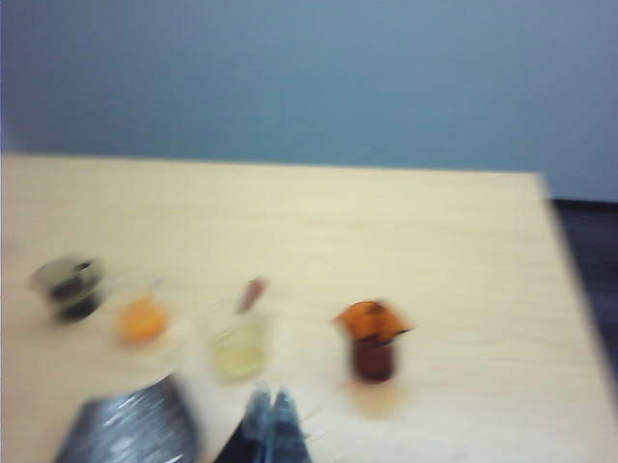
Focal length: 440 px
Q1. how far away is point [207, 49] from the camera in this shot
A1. It's about 173.7 cm away.

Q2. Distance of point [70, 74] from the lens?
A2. Maybe 203.1 cm.

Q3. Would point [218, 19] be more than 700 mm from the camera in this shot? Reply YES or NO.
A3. YES.

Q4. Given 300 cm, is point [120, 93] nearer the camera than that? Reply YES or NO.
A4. YES.

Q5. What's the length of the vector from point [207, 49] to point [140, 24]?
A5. It comes to 30.8 cm.

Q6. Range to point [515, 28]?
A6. 149.9 cm.

